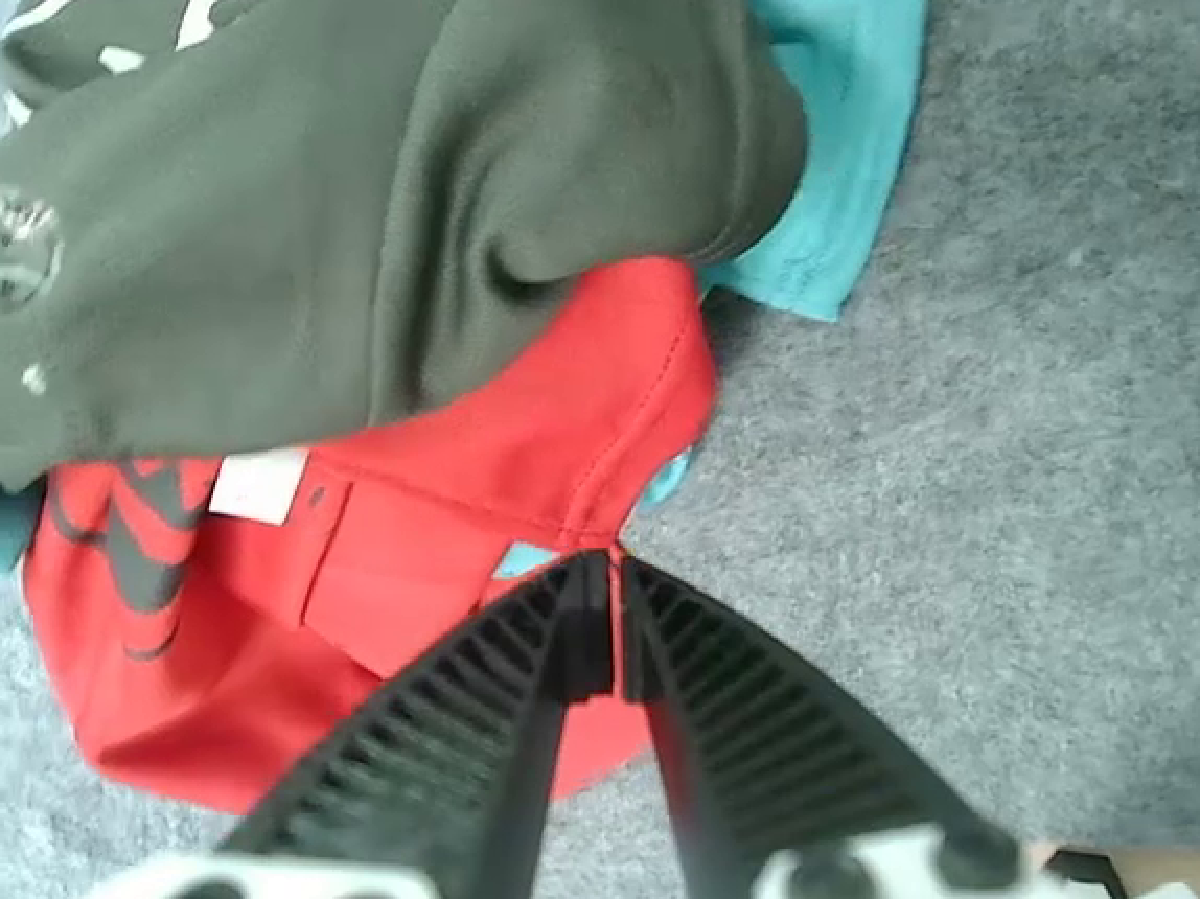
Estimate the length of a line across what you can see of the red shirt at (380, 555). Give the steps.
Real span ≈ 16.9 cm
Opposite edges: (52, 676), (697, 439)
Apparent span = sqrt((697 - 52)^2 + (676 - 439)^2) = 687 px
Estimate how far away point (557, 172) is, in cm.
16.7
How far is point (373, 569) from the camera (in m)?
0.231
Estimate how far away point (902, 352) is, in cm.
24.4
